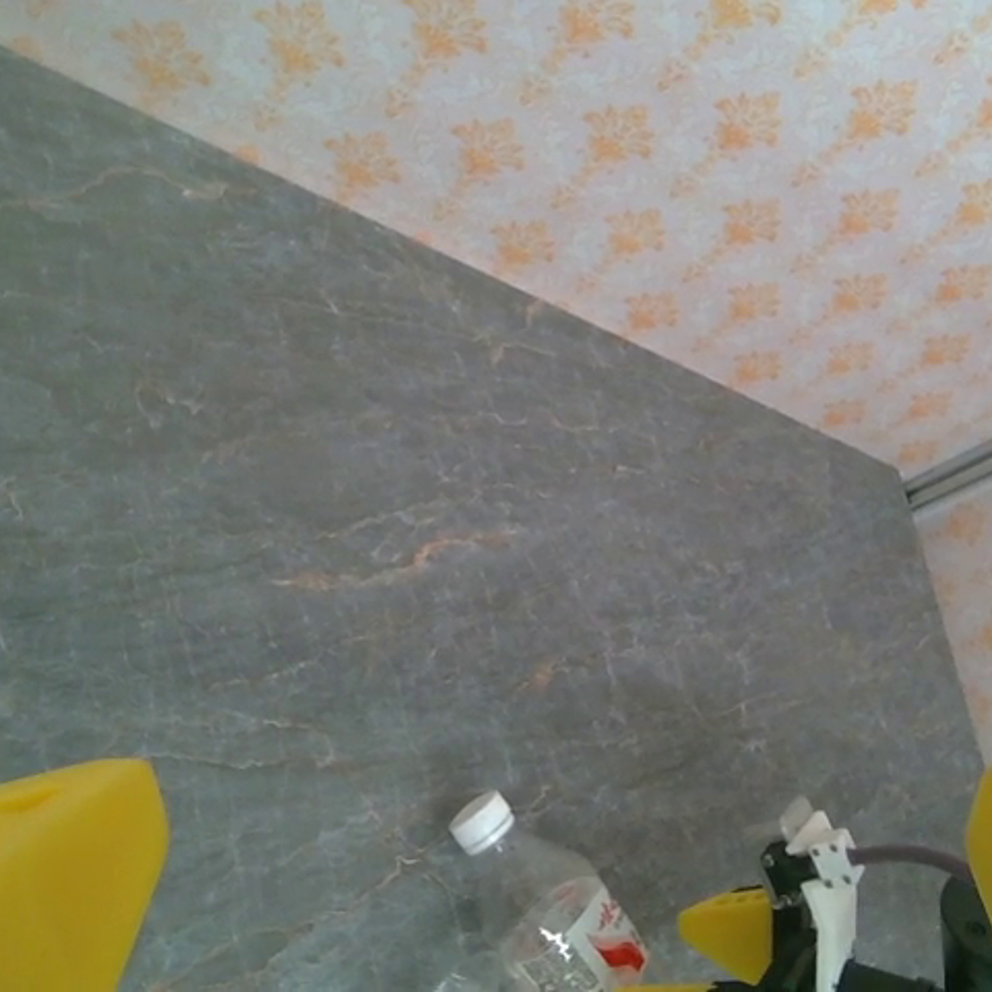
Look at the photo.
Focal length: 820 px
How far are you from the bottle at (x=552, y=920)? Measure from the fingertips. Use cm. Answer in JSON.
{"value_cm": 36.5}
